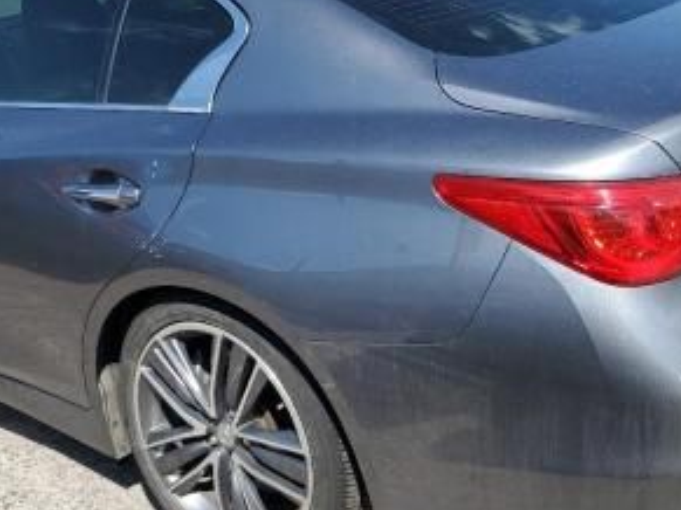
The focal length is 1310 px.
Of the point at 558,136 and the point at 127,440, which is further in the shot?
the point at 127,440

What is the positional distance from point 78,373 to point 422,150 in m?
1.30

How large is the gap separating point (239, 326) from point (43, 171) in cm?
75

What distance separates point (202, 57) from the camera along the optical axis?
10.6 feet

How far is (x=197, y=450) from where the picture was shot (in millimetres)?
3371

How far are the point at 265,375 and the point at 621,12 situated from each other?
1262 millimetres

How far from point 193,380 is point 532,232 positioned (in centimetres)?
108

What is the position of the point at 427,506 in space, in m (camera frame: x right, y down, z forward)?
(0.19, 0.55, 2.87)

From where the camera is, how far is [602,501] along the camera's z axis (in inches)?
105

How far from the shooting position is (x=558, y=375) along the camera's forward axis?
2.58 metres

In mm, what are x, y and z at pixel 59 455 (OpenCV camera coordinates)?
(-888, 632, 4090)

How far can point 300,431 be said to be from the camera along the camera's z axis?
3.04 metres

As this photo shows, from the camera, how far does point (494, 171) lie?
8.63ft

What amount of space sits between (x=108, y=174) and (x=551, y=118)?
115 cm

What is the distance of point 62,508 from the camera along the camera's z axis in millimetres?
3752

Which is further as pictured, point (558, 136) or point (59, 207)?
point (59, 207)

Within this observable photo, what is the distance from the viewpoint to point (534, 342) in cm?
258

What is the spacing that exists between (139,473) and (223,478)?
69 cm

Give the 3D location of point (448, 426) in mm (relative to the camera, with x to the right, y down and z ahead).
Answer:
(225, 360, 2745)

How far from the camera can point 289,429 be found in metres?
3.17
